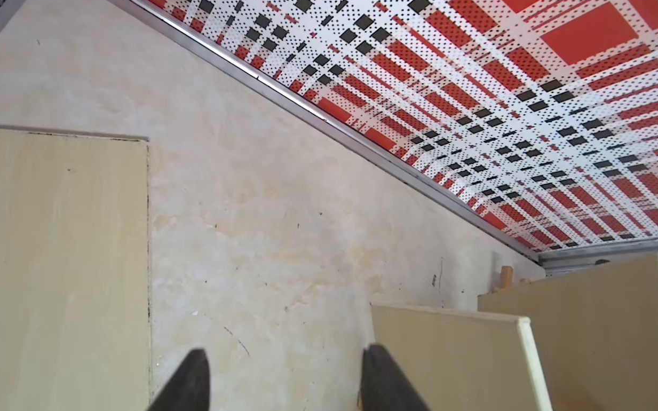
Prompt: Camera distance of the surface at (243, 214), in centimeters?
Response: 49.3 centimeters

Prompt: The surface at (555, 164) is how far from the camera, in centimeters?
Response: 69.4 centimeters

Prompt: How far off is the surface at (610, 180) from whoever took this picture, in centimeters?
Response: 70.0 centimeters

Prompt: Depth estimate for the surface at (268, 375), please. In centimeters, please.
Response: 47.2 centimeters

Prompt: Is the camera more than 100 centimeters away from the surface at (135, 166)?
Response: No

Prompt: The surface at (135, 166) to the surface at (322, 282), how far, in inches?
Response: 11.9 inches

